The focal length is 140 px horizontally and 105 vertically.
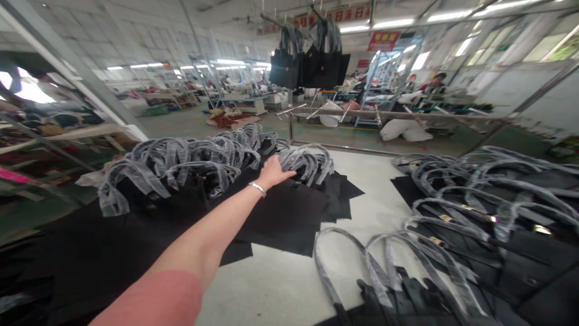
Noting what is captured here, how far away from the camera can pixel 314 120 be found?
3969 millimetres

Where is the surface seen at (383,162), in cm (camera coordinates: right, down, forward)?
(59.3, -2.3, 90.9)

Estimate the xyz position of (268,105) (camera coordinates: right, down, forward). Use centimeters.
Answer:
(-79.9, -284.6, 509.0)

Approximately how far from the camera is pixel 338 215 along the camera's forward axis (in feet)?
1.91

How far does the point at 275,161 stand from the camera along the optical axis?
444mm

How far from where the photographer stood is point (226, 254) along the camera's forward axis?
470mm

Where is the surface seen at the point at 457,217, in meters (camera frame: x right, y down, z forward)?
(0.582, 0.242, 0.496)

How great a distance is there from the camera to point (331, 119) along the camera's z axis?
352.3 cm

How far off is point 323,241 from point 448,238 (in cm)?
41.3

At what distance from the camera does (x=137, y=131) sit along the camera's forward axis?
581mm

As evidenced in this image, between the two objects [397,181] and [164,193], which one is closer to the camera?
[164,193]

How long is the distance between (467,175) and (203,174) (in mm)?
1104

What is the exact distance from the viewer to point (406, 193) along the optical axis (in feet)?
2.26

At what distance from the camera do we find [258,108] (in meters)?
4.56

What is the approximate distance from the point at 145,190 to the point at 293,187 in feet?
1.74

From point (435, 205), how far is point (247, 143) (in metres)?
0.93

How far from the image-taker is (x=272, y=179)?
14.97 inches

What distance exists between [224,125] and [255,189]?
415.8cm

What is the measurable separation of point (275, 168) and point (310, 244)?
1.276 feet
